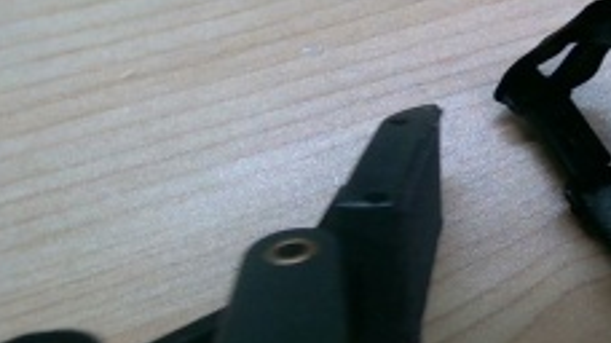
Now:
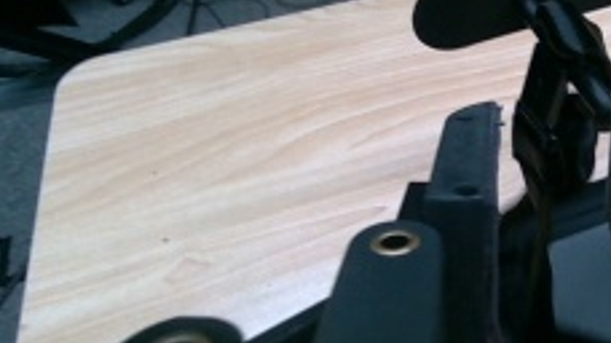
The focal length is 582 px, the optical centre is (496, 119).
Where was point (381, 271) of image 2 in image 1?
on the gripper
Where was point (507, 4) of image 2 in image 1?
moved
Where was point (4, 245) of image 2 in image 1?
out of view
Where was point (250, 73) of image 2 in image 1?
out of view
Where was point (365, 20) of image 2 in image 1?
out of view
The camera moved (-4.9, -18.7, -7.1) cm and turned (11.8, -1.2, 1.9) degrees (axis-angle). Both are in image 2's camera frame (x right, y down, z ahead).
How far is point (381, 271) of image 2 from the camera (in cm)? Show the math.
Same point in image 1: it moves with the camera, so can't triangulate
Depth ≈ 6.5 cm
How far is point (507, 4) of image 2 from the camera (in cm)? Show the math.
Same point in image 1: it moved, so can't triangulate
Depth ≈ 13.6 cm
